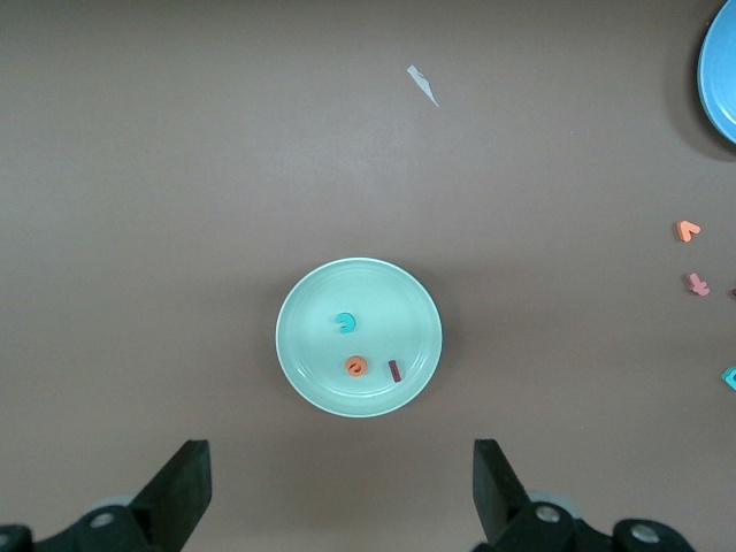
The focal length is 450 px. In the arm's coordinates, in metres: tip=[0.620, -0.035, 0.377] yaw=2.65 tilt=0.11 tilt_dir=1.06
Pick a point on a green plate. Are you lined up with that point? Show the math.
Green plate: at (369, 292)
Spot straight below the gripper: (363, 271)
Gap right in the picture ≈ 0.007 m
Gap up in the picture ≈ -0.027 m
Picture right, in the arm's axes = (cos(yaw), sin(yaw)) = (cos(2.65), sin(2.65)) = (-0.882, 0.472)
Picture up, in the arm's axes = (-sin(yaw), cos(yaw)) = (-0.472, -0.882)
Move = gap right × picture right + gap up × picture up = 0.007 × (-0.882, 0.472) + (-0.027) × (-0.472, -0.882) = (0.007, 0.027) m
New position = tip + move = (0.620, -0.035) + (0.007, 0.027) = (0.627, -0.008) m
Length of the move = √(0.007² + 0.027²) = 0.028 m
Lined up (within 0.02 m)? 0.028 ≥ 0.02, so no
